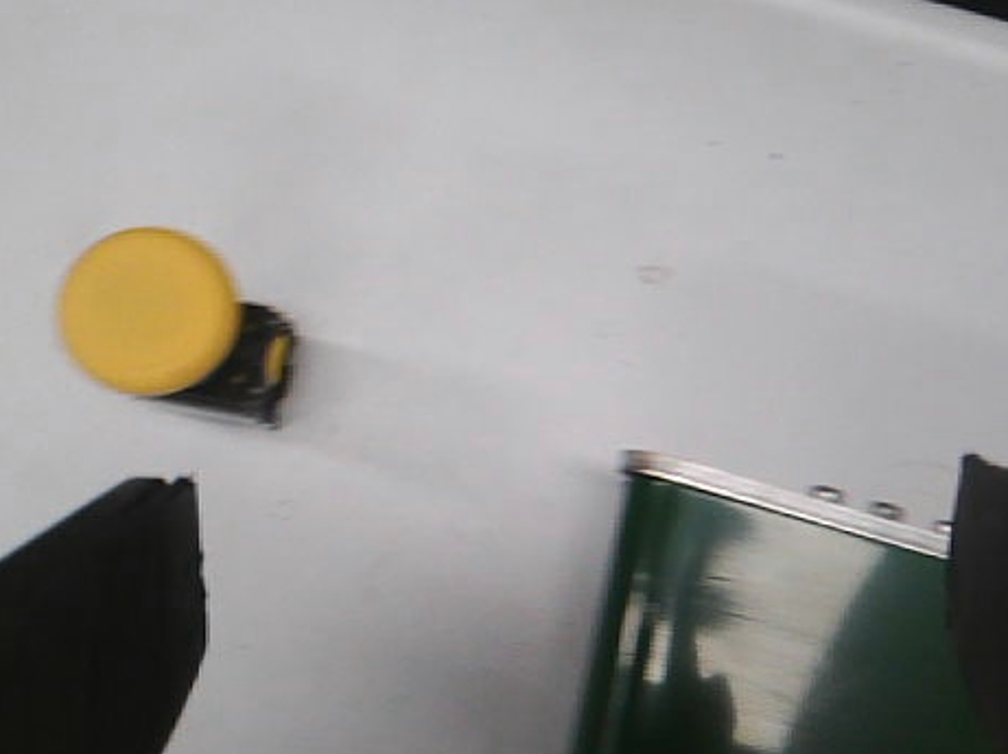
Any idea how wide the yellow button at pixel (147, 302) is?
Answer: 3.7 cm
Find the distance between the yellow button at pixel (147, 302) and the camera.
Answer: 23.2 cm
